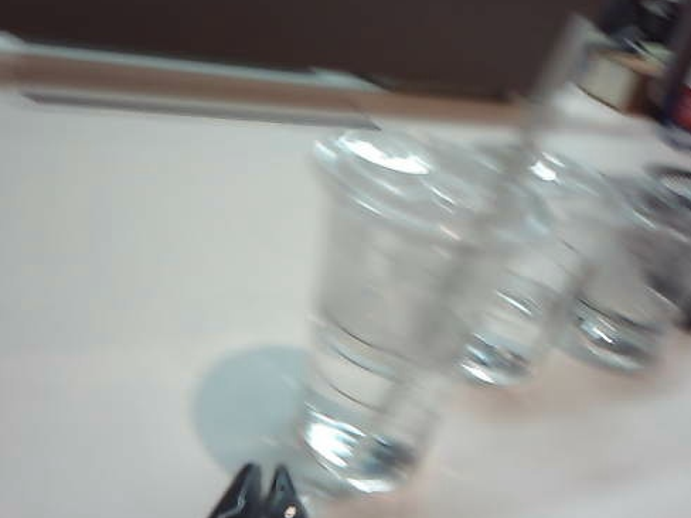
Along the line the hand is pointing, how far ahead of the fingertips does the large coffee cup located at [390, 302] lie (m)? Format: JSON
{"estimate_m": 0.152}
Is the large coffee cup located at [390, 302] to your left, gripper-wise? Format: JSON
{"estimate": false}
